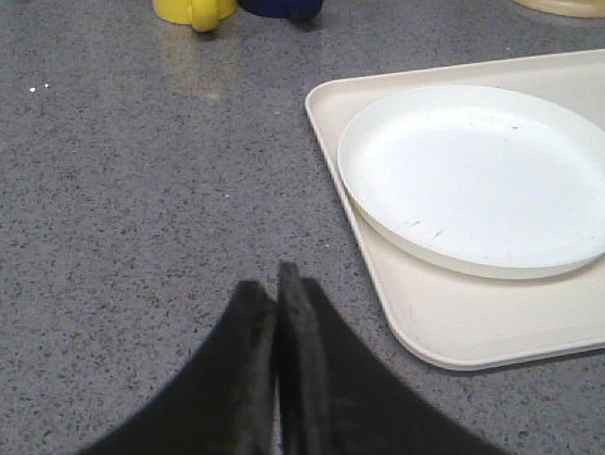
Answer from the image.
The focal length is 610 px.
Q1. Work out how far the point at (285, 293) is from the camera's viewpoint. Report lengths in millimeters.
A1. 117

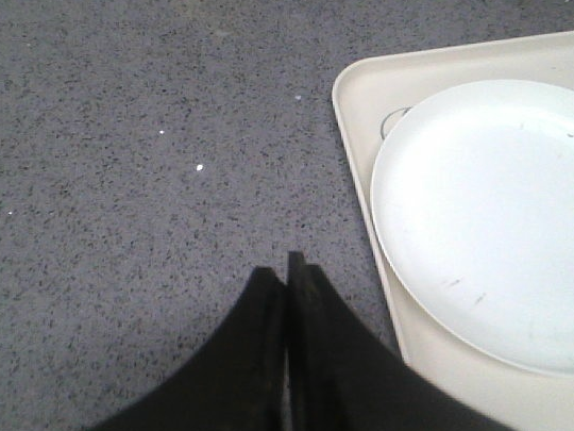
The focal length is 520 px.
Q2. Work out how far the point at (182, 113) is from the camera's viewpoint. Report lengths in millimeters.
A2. 348

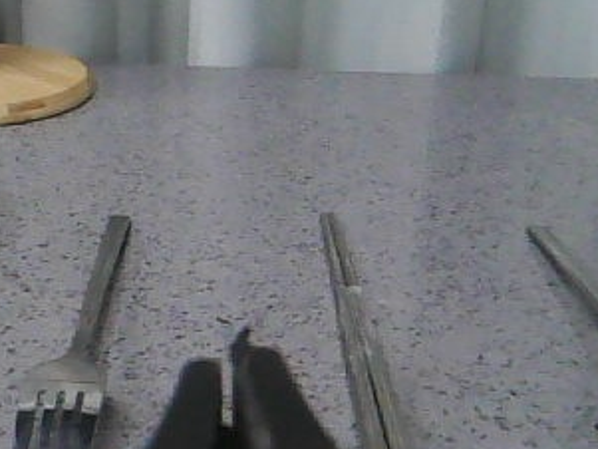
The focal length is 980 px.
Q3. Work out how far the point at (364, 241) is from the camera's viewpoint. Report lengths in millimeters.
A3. 421

